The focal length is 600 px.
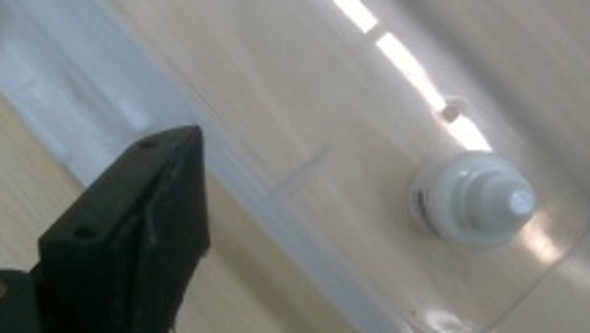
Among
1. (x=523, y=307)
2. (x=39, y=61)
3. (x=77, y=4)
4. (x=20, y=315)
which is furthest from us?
(x=523, y=307)

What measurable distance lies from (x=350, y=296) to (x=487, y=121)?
8.8 centimetres

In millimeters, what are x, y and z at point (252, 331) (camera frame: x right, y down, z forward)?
(-15, 62, 232)

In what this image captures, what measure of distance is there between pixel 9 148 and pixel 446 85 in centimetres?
17.2

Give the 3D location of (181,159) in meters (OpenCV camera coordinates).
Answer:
(-0.017, -0.001, 0.092)

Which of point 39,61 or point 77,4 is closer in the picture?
point 77,4

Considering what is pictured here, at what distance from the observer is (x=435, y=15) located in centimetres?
23.6

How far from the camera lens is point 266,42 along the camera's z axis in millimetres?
237

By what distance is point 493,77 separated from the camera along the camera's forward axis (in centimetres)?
23.5

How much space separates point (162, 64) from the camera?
0.237 metres

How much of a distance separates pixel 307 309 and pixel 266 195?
0.153 ft

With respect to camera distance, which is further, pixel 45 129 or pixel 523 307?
pixel 523 307

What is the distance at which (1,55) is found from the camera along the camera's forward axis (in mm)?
182

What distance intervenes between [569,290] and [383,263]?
0.075 meters

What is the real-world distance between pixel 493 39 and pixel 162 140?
179 millimetres

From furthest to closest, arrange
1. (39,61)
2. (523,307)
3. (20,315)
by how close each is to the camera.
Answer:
(523,307)
(39,61)
(20,315)

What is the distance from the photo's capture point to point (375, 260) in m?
0.233

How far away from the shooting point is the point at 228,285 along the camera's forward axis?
0.764 feet

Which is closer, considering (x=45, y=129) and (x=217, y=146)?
(x=45, y=129)

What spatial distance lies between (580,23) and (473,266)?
0.111 m

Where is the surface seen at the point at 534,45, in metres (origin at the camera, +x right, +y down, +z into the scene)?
(0.099, -0.050, 0.235)

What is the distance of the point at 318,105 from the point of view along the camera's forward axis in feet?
0.773

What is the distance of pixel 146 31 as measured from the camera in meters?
0.238
